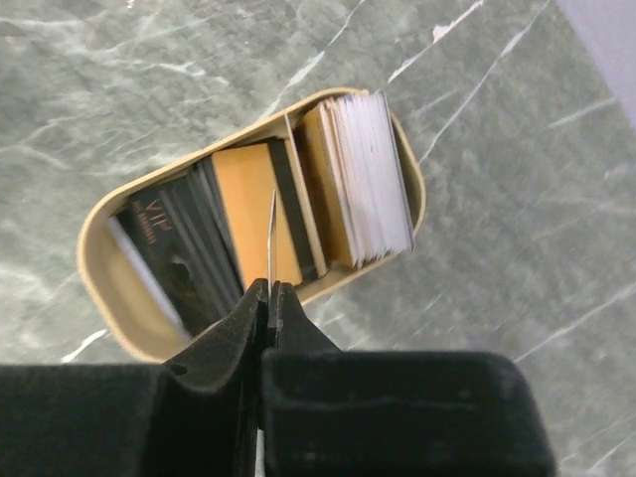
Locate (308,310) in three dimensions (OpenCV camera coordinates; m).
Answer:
(-0.007, 0.048, 0.287)

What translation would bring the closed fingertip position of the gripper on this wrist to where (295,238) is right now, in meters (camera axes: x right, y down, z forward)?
(0.001, -0.018, 0.110)

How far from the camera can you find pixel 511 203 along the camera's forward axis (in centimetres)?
32.6

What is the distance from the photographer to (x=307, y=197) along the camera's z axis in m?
0.26

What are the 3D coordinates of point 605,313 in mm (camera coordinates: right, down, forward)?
(229, 60, 356)

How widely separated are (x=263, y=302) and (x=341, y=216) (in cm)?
11.6

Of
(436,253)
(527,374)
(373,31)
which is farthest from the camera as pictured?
(527,374)

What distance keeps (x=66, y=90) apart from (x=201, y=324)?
0.16 metres

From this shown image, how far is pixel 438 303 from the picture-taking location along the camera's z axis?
31.4cm

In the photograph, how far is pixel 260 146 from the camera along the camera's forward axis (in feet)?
0.82

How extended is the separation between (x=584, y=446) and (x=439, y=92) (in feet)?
1.00

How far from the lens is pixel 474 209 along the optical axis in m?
0.32

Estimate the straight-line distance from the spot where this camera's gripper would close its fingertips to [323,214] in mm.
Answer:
110

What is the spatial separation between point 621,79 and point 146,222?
364 mm

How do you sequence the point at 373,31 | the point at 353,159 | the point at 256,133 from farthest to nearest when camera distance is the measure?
the point at 373,31 → the point at 256,133 → the point at 353,159

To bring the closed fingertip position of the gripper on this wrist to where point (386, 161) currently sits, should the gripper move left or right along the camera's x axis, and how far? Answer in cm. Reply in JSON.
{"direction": "right", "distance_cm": 5.1}

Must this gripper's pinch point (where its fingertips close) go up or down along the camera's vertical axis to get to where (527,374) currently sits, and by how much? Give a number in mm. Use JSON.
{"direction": "down", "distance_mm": 86}

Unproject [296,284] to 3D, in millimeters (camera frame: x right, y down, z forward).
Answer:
(-13, 28, 260)

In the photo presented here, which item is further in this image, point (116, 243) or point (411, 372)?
point (116, 243)

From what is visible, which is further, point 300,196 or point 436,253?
point 436,253

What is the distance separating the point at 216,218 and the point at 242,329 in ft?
0.51

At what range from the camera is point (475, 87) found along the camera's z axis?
1.021 ft

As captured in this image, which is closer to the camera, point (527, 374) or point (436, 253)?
point (436, 253)

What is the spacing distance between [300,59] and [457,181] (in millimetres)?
138

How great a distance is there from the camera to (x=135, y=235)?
0.24m

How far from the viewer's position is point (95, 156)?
0.808ft

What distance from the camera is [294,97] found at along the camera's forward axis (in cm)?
27.7
